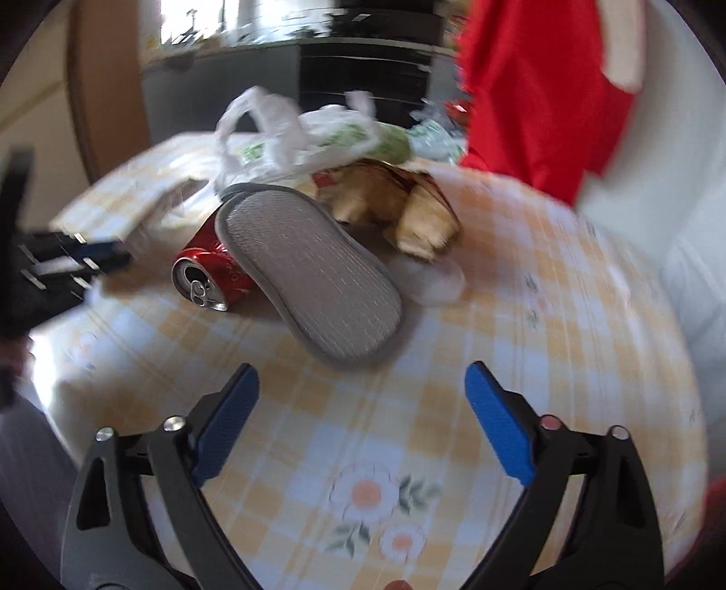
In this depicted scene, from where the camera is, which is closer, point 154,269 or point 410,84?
point 154,269

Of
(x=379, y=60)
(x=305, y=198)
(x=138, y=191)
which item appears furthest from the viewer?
(x=379, y=60)

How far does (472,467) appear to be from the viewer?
0.463 ft

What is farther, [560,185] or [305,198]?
[560,185]

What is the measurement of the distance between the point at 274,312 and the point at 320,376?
0.212 feet

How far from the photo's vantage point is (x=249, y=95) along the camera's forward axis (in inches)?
5.43

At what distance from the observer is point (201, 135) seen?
1.734 feet

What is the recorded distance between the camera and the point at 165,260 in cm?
23.7

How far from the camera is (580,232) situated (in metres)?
0.352

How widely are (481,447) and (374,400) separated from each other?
8.0cm

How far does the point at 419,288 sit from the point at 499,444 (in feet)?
0.563

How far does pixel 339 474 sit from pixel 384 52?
1962 mm

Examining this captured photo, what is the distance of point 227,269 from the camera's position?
0.577ft

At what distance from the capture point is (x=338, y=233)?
0.213 m

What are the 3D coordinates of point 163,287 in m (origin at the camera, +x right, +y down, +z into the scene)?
(-0.188, -0.004, 0.214)

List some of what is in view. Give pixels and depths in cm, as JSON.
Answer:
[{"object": "red garment", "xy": [536, 91], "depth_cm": 28.3}, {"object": "grey slipper", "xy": [309, 277], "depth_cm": 18.3}]

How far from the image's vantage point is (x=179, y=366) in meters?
0.168

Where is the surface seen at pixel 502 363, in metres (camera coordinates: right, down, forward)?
(0.108, 0.057, 0.193)
